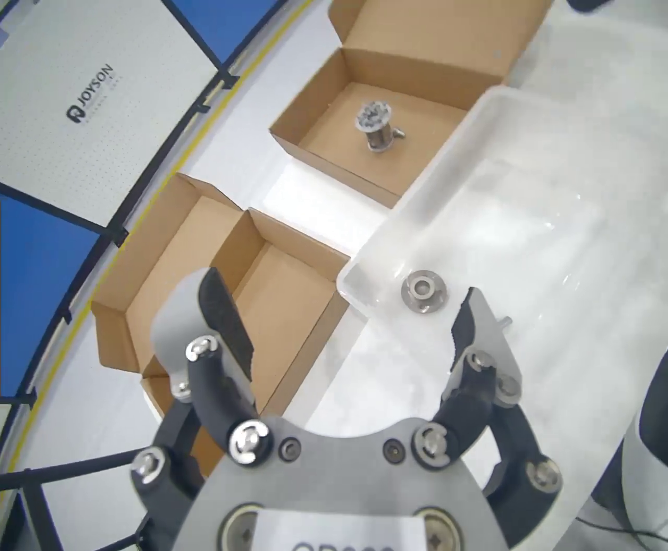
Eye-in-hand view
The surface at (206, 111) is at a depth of 1672 mm.
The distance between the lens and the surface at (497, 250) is 303 mm.
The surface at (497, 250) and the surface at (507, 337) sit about 105 mm from each other.
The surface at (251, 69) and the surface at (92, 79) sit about 933 mm from each other.
